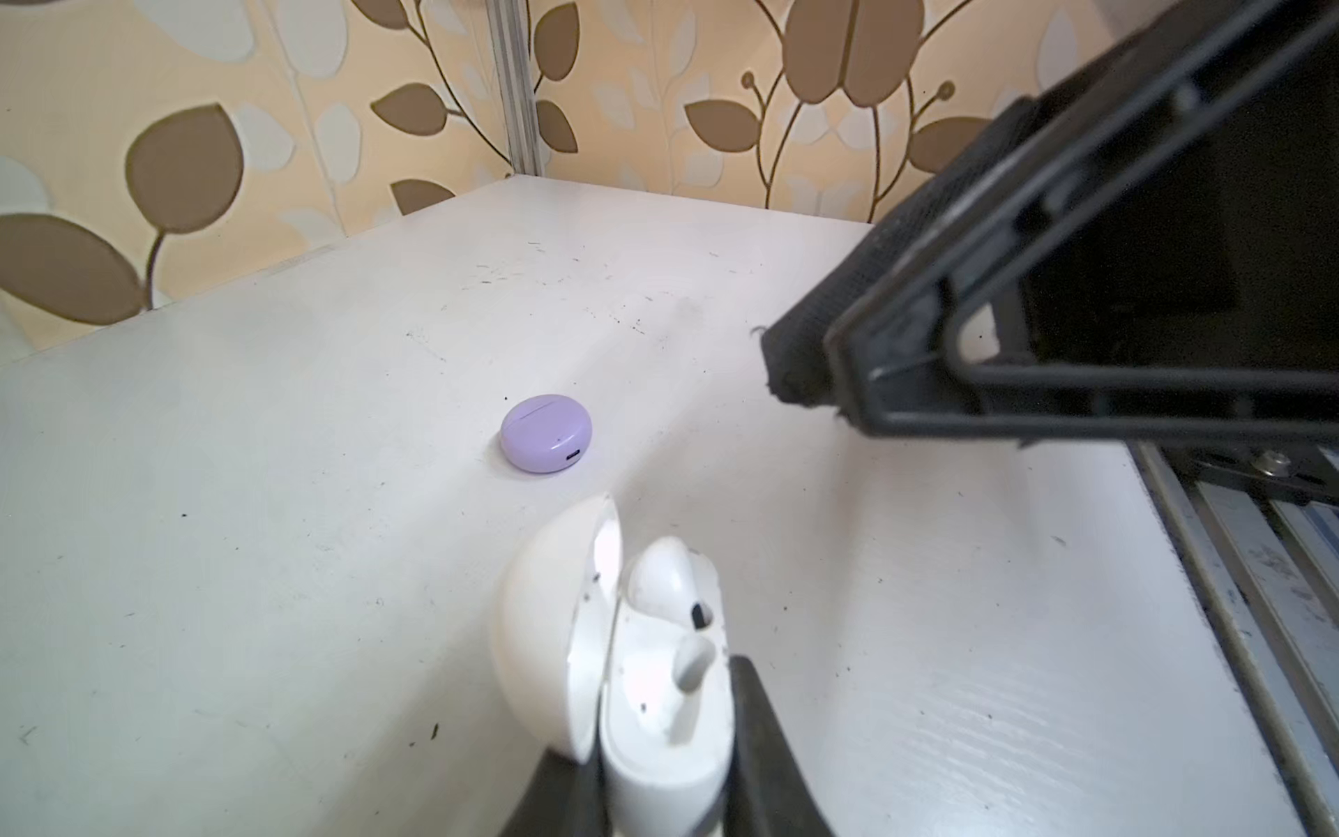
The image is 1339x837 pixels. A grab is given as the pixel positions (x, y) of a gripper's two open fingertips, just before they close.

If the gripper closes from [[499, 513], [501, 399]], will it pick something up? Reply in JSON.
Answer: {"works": false, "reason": "slips"}

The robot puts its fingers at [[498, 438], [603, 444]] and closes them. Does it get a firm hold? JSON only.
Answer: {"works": true}

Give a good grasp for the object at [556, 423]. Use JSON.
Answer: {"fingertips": [[485, 456], [610, 429]]}

